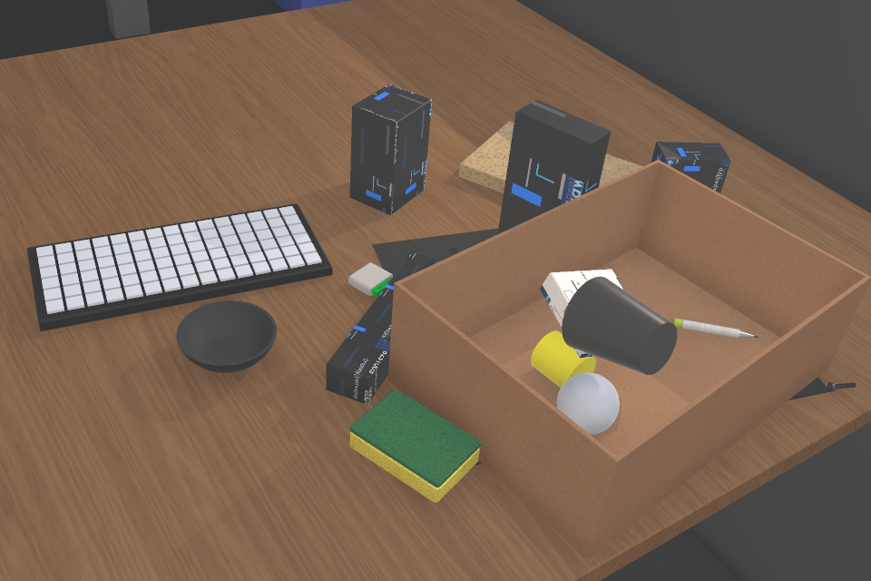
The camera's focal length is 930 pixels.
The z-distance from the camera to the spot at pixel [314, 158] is 1216 millimeters.
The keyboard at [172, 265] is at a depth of 992 millimeters.
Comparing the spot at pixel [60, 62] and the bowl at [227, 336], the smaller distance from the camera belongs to the bowl at [227, 336].
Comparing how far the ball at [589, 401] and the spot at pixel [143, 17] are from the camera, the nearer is the ball at [589, 401].
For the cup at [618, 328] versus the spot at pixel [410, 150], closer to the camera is the cup at [618, 328].
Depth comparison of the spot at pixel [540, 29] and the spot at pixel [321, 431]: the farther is the spot at pixel [540, 29].
